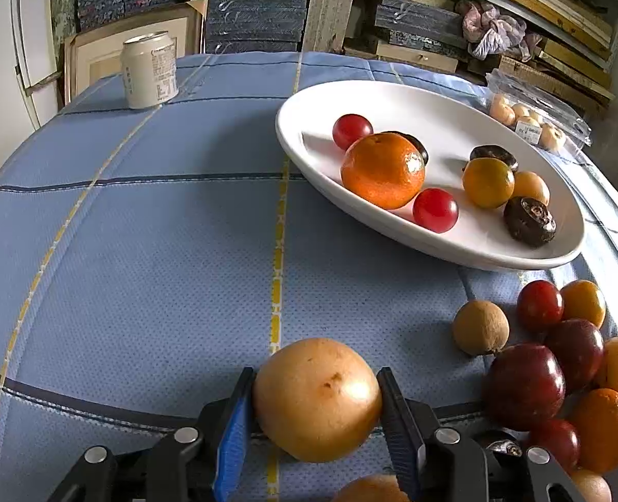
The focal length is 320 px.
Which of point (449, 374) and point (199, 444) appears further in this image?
point (449, 374)

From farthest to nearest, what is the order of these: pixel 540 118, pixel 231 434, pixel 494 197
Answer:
pixel 540 118
pixel 494 197
pixel 231 434

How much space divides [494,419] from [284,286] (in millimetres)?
120

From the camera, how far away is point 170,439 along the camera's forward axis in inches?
2.72

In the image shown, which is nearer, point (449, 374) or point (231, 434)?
point (231, 434)

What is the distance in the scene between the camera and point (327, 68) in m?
0.425

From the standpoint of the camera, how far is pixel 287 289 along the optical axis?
0.509 feet

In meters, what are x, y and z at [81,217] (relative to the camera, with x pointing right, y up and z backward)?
(-0.161, 0.030, -0.182)

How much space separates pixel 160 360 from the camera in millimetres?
124

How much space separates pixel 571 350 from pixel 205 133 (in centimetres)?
30.8

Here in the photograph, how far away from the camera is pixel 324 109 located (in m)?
0.260

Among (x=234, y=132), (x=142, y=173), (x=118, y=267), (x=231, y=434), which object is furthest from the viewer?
(x=234, y=132)

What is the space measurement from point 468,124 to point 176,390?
34.8 cm

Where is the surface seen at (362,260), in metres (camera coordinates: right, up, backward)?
(0.029, -0.005, -0.172)

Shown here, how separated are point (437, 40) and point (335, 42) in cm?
41.0

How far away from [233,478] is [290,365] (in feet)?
0.134

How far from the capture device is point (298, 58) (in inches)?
17.85

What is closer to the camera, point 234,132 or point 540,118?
point 234,132

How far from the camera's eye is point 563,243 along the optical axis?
0.549 feet

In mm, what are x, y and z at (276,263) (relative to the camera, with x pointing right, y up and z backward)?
(-17, -6, -166)

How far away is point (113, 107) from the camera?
31.3 centimetres

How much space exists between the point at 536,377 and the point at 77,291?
9.04 inches

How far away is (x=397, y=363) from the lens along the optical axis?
132 millimetres
